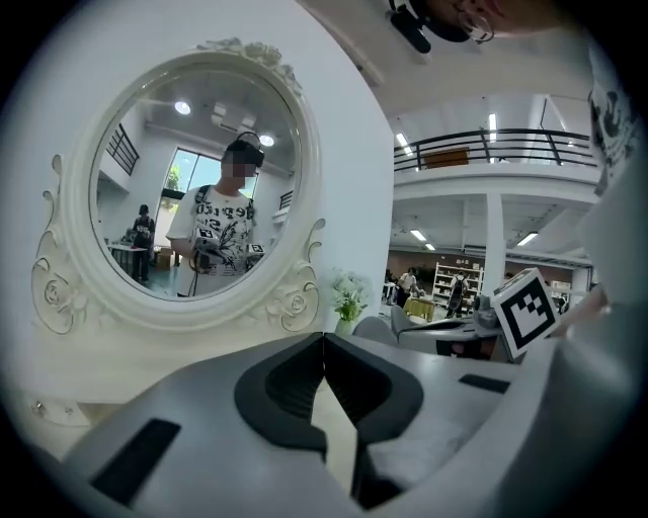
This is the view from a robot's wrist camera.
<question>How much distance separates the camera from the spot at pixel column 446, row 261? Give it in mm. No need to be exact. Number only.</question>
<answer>4361</answer>
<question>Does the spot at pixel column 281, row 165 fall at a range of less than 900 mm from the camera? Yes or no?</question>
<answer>Yes</answer>
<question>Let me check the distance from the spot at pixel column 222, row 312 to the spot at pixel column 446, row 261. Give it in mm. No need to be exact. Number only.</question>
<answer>5952</answer>
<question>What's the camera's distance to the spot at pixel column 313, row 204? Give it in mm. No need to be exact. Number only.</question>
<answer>373</answer>
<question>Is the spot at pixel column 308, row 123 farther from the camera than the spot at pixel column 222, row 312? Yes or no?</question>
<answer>Yes</answer>
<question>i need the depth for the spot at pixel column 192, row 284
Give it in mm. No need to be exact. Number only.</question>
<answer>244</answer>
